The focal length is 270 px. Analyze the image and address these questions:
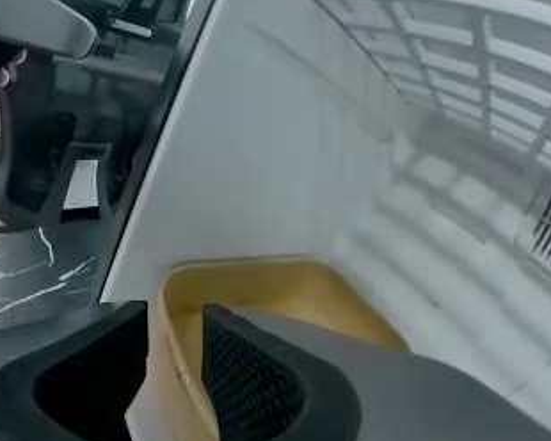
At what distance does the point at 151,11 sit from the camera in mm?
401

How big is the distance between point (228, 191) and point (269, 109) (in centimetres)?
4.9

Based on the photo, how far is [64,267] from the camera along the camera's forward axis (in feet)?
0.775

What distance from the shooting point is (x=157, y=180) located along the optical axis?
11.6 cm

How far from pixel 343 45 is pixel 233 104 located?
78 millimetres

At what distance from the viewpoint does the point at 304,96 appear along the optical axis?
0.474 feet

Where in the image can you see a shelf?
(528,82)

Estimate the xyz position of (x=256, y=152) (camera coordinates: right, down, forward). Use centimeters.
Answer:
(-0.9, -3.7, 14.5)

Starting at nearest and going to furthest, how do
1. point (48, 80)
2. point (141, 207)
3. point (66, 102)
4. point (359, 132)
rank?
point (141, 207) < point (359, 132) < point (48, 80) < point (66, 102)

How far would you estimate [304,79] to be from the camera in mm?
137

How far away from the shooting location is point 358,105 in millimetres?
180

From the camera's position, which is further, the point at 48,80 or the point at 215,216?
the point at 48,80

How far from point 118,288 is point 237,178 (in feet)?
0.310

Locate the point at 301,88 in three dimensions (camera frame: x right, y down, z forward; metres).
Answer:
(0.017, -0.070, 0.140)

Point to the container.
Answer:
(272,297)

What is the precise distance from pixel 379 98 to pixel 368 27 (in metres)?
0.071

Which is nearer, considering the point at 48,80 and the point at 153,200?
the point at 153,200

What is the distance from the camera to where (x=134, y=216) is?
0.396 feet

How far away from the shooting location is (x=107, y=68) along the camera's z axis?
45.5 cm
